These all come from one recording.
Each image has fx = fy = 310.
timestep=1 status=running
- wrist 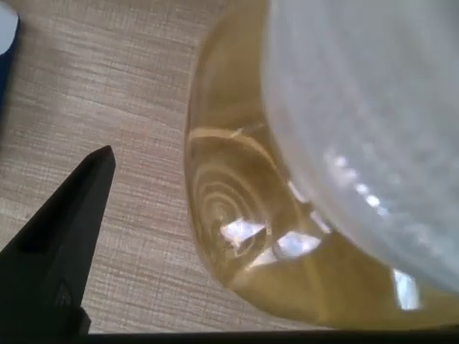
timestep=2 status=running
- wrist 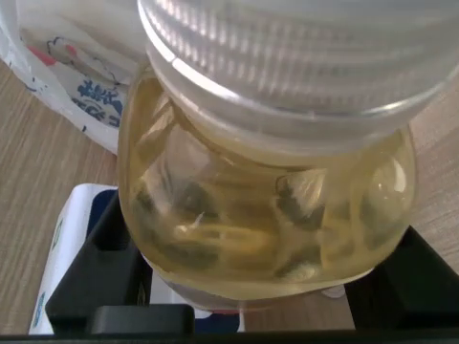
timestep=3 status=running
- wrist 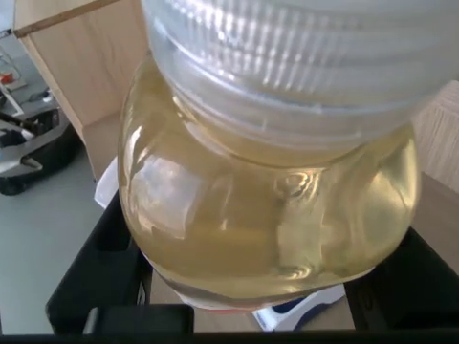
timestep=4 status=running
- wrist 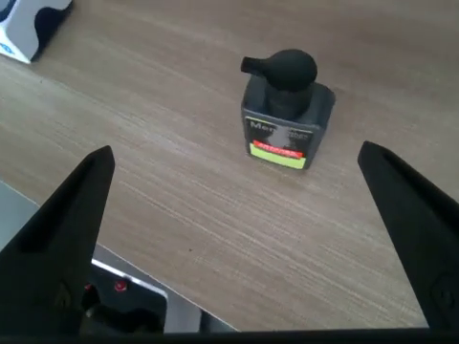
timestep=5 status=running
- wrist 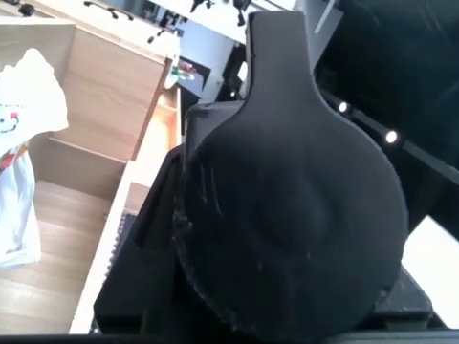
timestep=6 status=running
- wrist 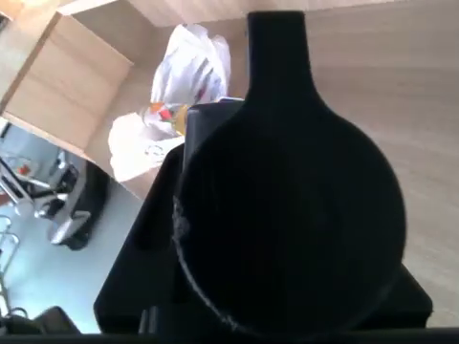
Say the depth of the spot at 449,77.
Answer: It's about 15.8 in away.
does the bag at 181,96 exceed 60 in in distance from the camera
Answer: no
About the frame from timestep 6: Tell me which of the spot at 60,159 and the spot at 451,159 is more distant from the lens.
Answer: The more distant is the spot at 60,159.
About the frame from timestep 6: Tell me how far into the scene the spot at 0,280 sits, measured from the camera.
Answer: That's 108.8 in.
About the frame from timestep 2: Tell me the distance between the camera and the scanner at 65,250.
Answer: It's 6.1 in away.
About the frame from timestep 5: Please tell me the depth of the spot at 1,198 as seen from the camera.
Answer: That's 22.0 in.
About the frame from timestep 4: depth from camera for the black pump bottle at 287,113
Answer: Looks like 9.0 in.
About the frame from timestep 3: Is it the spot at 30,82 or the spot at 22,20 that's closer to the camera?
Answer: The spot at 22,20 sits closer.
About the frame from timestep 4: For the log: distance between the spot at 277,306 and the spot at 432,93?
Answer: Straight line: 10.6 in.
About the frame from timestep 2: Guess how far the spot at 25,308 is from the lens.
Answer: It's roughly 7.0 in from the lens.
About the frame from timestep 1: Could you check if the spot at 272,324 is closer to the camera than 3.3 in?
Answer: no
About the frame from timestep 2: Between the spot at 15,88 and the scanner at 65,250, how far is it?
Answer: Looks like 6.9 in.
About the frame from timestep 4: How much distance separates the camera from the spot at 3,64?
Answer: I'd say 16.0 in.
